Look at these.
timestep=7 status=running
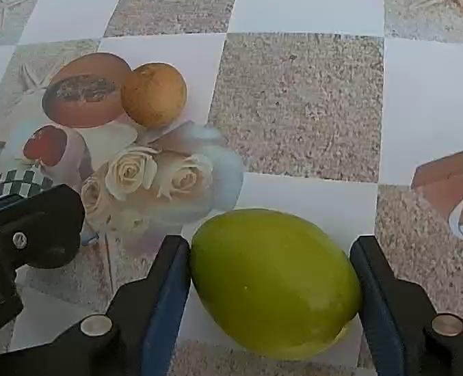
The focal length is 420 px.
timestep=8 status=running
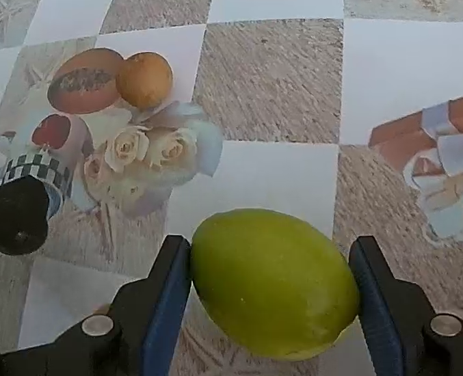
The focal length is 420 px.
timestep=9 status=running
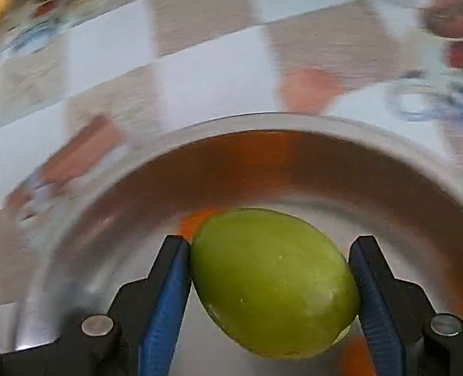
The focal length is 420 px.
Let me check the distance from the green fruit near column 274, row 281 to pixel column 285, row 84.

About 0.139m apart.

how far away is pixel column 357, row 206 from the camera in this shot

I'd say 0.177m.

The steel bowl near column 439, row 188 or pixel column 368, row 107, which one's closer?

The steel bowl near column 439, row 188 is nearer.

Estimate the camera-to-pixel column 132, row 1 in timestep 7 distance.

It's 0.197m away.

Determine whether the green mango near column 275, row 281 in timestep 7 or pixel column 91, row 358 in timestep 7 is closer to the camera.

Pretty sure it's pixel column 91, row 358 in timestep 7.

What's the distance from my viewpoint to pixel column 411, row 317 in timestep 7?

Somewhere near 0.081m.

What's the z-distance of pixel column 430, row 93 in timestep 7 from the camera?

Depth: 0.140m.

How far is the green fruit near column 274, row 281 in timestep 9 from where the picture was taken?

Depth: 0.098m.

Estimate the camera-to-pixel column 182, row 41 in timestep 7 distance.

Looks like 0.178m.

